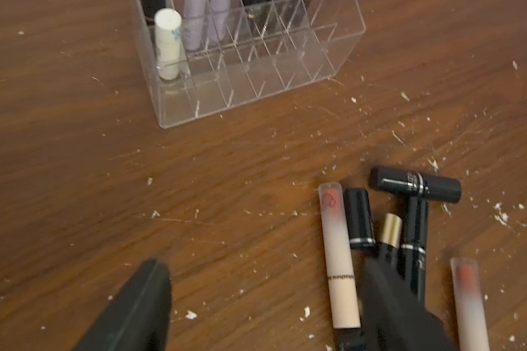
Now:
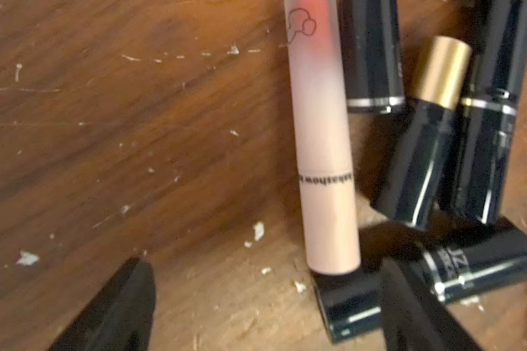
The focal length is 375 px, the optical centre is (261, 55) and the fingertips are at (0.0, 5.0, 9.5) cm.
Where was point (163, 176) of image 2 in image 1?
[260, 275]
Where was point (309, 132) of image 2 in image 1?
[332, 253]
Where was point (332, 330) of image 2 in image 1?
out of view
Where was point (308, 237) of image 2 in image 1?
[333, 309]
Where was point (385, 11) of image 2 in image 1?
[363, 199]
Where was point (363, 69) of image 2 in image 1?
[355, 225]
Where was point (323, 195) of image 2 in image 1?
[341, 284]
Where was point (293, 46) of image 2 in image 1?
[324, 211]
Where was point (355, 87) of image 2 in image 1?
[353, 233]
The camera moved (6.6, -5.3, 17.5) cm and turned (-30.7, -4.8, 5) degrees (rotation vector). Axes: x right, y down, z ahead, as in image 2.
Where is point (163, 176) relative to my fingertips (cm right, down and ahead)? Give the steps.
In image 1: (260, 275)
Lens distortion: small
Corrected for the turn = (260, 275) rotated by (30.7, 4.8, -5) degrees = (299, 52)
Shift in x = 299 - 163 = 136 px
Pixels from centre = 299 - 261 = 38 px
Depth = (focal length * move right - pixels from centre * move ahead) / shift = (375 * 6.6 - 38 * 17.5) / 136 = (2475 - 665) / 136 = 1810 / 136 = 13.3 cm
Right of the camera ~ -3.5 cm
Down from the camera ~ 4.0 cm
From the fingertips = (right, down, depth) - fingertips = (-3.5, 4.0, 13.3) - (0.0, 5.0, 9.5) = (-3.5, -1.0, 3.8) cm
Between the fingers? no
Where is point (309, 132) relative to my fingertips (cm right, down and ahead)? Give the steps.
In image 1: (332, 253)
Lens distortion: small, but non-square pixels can throw off triangulation
Depth by eye ~ 12.9 cm
Right of the camera ~ 1.6 cm
Down from the camera ~ 2.5 cm
From the fingertips = (right, down, depth) - fingertips = (1.6, 2.5, 12.9) - (0.0, 5.0, 9.5) = (1.6, -2.5, 3.4) cm
Between the fingers? no
